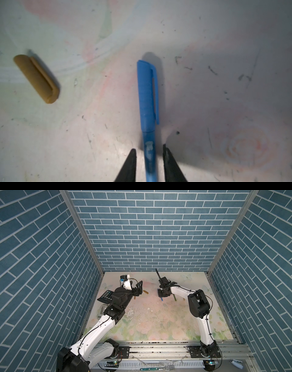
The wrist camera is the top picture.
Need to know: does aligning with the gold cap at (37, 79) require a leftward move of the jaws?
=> yes
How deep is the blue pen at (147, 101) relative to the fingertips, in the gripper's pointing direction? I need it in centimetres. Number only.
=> 1.9
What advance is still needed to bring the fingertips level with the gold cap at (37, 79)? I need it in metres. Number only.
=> 0.044
